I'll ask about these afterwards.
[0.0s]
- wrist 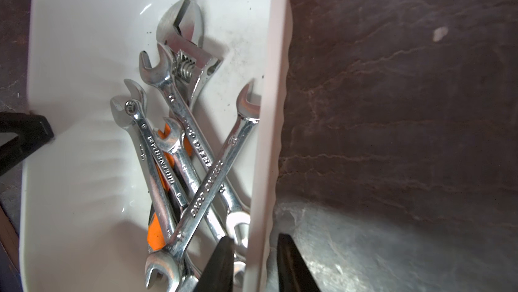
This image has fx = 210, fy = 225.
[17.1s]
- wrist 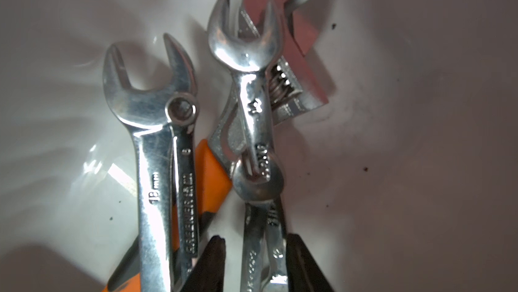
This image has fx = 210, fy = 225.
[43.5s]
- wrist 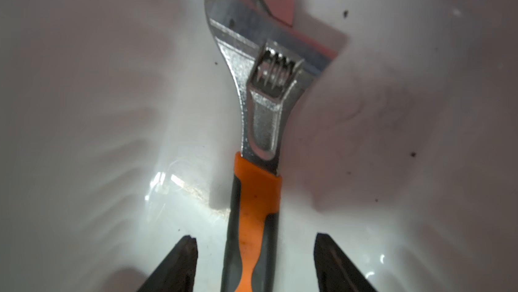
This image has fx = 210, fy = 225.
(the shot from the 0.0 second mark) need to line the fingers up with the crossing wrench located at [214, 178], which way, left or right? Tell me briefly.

Left for the crossing wrench located at [214, 178].

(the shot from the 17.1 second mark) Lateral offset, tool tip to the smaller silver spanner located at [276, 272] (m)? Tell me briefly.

0.012 m to the right, roughly.

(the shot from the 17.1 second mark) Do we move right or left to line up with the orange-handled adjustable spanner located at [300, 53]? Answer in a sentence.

I'm going with right.

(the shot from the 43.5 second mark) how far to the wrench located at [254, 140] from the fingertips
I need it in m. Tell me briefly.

roughly 0.047 m

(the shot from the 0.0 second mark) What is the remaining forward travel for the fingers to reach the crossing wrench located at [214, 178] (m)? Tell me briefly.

Estimated 0.050 m.

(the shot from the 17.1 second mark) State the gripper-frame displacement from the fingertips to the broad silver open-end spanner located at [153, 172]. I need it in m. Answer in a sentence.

Shift 0.043 m to the left, 0.034 m up and 0.009 m forward.

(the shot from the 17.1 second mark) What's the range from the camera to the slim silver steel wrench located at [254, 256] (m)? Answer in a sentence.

I'd estimate 0.107 m.

